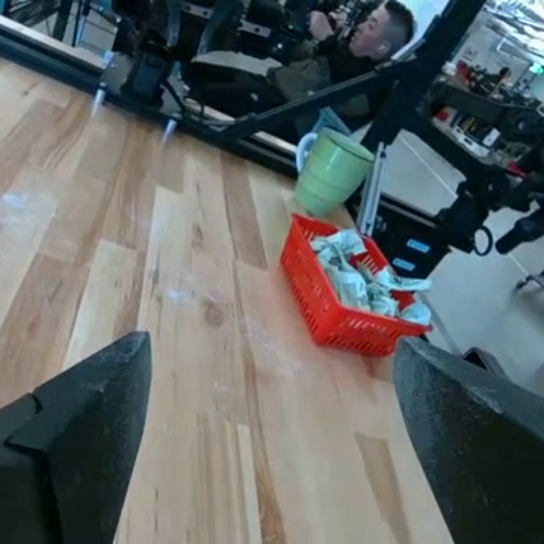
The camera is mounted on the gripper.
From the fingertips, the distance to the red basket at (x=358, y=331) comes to 35.4 centimeters.
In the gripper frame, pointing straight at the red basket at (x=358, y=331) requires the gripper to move down.
